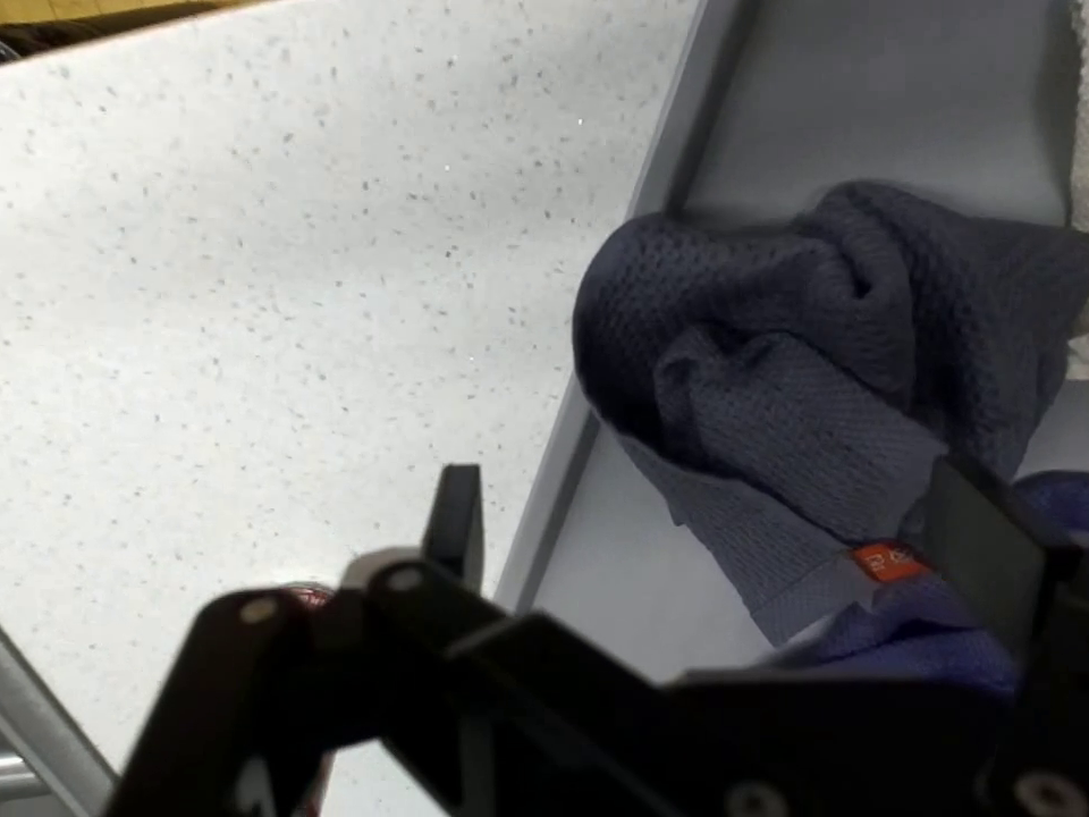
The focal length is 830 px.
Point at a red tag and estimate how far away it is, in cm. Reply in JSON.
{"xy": [883, 557], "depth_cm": 27.2}
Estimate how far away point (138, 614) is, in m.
0.40
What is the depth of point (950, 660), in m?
0.35
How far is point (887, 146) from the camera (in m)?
0.27
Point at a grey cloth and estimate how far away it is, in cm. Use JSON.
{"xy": [832, 344], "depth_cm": 25.3}
